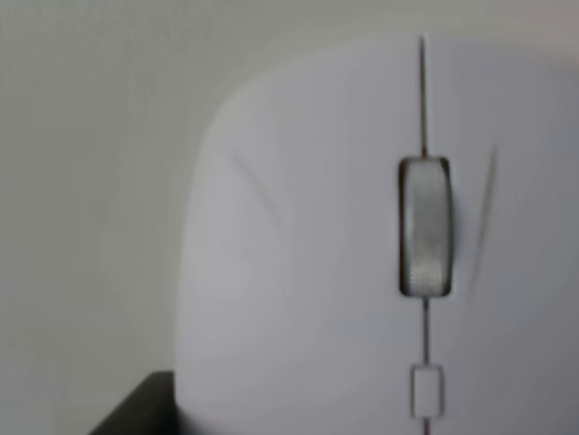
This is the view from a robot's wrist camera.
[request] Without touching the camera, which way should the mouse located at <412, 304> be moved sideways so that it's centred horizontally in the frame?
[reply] left
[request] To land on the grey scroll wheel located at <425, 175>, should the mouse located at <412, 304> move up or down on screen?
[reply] up
